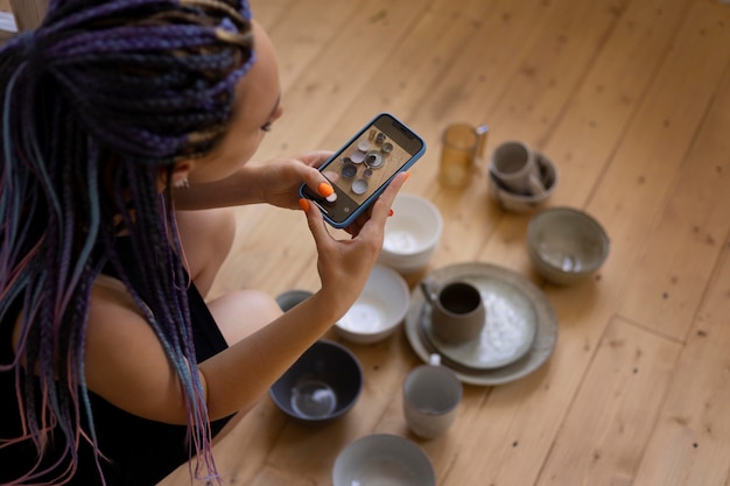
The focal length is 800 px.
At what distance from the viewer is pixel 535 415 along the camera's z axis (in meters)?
1.39

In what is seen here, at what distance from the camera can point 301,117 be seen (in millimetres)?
1801

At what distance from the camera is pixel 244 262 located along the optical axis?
1.58 m

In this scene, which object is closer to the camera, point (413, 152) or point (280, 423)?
point (413, 152)

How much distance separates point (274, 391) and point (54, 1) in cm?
78

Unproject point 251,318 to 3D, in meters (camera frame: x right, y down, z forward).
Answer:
(-0.17, 0.11, 1.20)

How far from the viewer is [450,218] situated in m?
1.65

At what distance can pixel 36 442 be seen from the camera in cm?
93

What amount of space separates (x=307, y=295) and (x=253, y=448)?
29 cm

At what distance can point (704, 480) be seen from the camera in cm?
131

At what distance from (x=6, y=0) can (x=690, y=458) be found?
4.93 ft

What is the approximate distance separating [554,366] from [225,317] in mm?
615

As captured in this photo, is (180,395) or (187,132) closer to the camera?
(187,132)

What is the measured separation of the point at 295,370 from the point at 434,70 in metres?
0.84

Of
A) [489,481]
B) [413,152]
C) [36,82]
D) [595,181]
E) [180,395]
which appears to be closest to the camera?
[36,82]

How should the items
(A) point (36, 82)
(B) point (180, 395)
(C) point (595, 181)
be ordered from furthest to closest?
(C) point (595, 181) → (B) point (180, 395) → (A) point (36, 82)

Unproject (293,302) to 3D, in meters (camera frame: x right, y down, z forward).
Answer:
(-0.13, 0.11, 1.47)

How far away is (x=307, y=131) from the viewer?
1774 millimetres

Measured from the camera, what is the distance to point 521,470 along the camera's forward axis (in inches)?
52.2

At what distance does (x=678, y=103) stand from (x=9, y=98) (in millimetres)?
1494

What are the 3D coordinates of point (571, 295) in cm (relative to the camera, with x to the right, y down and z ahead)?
(40, 10, 154)

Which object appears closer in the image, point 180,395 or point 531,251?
point 180,395

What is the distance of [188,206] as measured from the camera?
115 cm
